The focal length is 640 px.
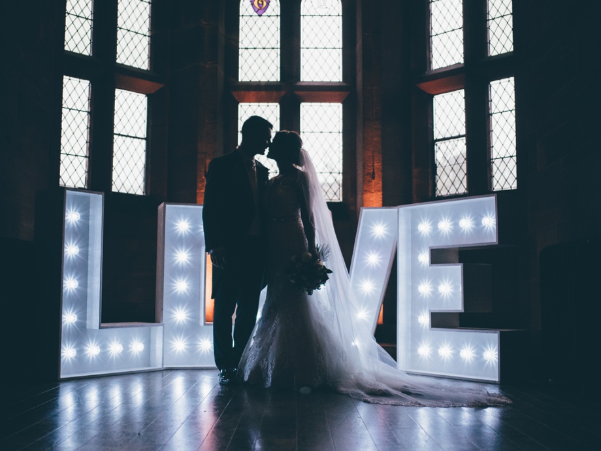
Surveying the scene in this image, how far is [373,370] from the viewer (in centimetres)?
461

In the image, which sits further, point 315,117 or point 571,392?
point 315,117

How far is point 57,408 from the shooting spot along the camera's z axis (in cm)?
351

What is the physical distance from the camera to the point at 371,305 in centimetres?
534

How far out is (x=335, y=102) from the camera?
29.2ft

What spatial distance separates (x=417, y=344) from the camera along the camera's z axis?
17.4 ft

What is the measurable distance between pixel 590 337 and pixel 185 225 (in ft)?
10.8

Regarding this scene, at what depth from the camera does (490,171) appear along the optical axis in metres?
8.19

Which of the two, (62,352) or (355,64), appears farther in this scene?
(355,64)

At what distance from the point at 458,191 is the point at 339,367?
14.9 feet

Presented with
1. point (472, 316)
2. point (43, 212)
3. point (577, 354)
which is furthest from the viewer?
point (472, 316)

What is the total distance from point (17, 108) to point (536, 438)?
4863mm

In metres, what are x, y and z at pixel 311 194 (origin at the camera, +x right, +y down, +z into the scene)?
(0.09, -0.23, 4.84)

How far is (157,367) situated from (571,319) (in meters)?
3.28

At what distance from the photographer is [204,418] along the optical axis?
3.20 m

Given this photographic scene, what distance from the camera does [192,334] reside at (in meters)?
5.53

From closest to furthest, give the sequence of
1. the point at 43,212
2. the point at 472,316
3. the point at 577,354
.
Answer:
the point at 577,354
the point at 43,212
the point at 472,316

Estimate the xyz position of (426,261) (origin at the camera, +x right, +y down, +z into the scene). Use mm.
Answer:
(1034, 291, 5274)

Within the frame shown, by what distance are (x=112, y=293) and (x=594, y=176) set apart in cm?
569

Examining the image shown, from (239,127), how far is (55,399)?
220 inches

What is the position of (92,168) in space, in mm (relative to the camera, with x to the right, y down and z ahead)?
(-2621, -720, 8063)

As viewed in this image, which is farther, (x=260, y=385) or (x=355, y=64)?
(x=355, y=64)

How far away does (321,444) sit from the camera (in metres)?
2.64
